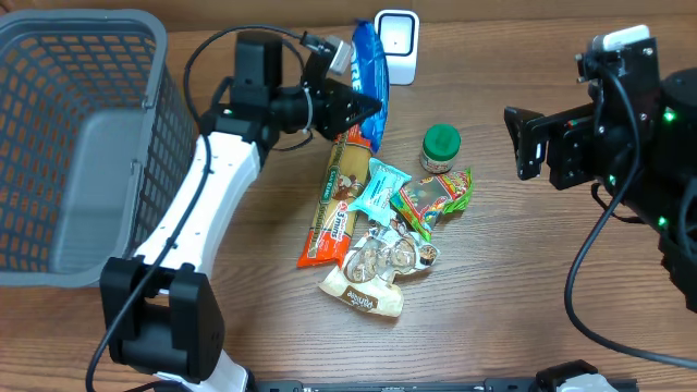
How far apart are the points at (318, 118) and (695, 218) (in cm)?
45.8
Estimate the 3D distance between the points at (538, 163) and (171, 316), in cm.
36.1
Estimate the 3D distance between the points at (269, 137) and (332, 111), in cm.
11.1
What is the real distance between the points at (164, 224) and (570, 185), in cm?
38.4
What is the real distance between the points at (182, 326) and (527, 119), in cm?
36.1
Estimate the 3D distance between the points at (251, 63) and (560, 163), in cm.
36.3
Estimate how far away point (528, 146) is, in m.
0.451
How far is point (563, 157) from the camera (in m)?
0.441
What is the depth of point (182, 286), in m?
0.427
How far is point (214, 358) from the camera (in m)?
0.494
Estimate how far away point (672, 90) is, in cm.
32.4
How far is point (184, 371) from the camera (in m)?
0.459
